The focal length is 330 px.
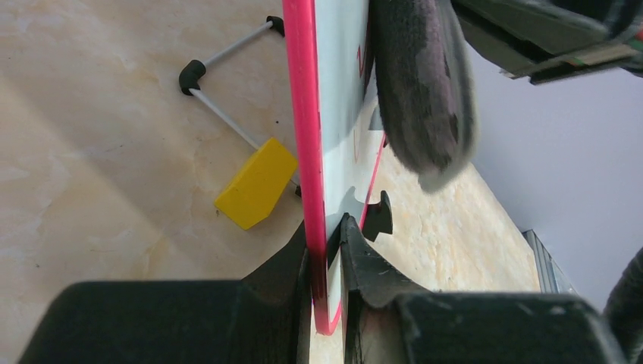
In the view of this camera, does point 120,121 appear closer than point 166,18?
Yes

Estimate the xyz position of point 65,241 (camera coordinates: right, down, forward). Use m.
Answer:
(-0.104, 0.024, 0.128)

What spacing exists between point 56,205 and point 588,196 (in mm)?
767

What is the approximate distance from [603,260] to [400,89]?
2.546 feet

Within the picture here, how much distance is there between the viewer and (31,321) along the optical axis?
11.2 centimetres

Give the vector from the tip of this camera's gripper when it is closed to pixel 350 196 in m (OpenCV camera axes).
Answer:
(0.011, -0.013, 0.002)

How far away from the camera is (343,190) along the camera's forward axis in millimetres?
129

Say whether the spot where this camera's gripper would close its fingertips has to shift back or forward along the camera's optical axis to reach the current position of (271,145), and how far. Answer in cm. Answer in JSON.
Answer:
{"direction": "forward", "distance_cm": 5.8}

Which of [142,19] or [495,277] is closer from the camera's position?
[142,19]

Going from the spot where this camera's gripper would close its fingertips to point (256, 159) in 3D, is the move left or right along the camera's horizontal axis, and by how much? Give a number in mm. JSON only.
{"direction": "left", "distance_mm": 41}

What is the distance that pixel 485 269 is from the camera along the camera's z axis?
423mm

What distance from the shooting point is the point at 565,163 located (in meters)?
0.59

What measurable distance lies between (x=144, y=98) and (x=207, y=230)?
82mm

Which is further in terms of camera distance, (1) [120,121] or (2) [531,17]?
(1) [120,121]

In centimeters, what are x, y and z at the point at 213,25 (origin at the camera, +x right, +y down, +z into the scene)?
(-8.7, -12.0, 24.8)

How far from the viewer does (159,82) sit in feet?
0.63

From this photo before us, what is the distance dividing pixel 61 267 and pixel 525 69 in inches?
8.51

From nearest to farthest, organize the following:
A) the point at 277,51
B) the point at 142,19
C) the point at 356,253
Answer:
the point at 356,253 < the point at 142,19 < the point at 277,51

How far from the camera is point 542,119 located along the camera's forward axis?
56.7 cm

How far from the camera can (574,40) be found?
0.12 metres

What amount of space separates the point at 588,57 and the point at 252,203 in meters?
0.17

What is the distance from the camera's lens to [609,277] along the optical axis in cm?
67.6

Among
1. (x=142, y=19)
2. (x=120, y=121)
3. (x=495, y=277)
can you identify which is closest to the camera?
(x=120, y=121)

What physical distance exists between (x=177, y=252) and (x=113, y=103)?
0.275 ft

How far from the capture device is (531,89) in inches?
21.62

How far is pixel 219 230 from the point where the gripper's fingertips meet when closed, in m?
0.07

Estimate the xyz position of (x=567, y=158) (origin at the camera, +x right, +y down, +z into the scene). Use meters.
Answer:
(0.434, -0.043, 0.585)
